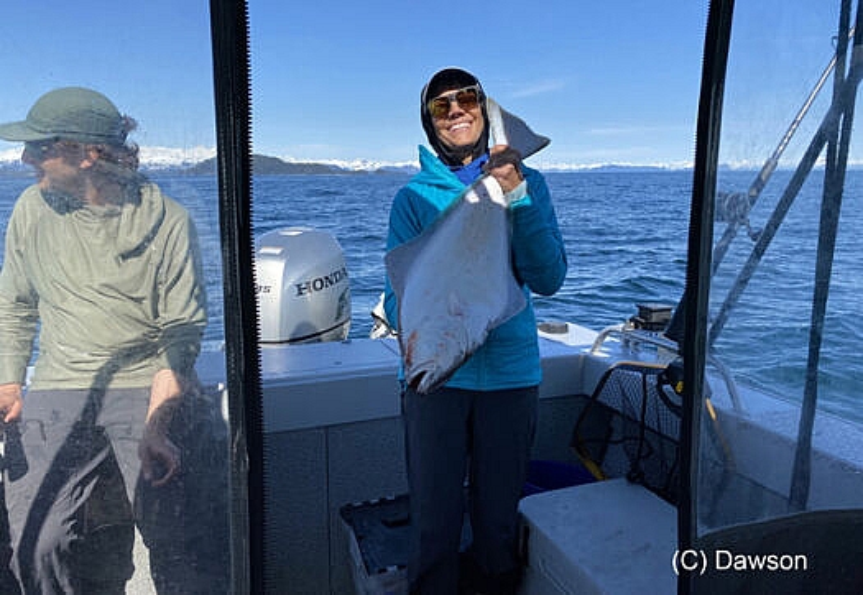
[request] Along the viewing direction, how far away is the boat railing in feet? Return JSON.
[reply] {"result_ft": 9.3}
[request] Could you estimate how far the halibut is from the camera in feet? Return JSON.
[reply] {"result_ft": 6.6}
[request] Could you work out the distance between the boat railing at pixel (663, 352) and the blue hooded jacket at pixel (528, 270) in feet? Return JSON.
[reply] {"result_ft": 3.0}
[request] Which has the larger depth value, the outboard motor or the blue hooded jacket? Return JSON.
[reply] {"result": "outboard motor"}
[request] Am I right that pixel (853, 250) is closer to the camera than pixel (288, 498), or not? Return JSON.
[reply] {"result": true}
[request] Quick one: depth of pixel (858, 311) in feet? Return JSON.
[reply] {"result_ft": 5.1}
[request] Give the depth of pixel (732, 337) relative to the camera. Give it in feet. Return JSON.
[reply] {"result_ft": 5.2}
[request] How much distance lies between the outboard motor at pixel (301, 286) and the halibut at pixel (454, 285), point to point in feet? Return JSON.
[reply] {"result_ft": 6.3}
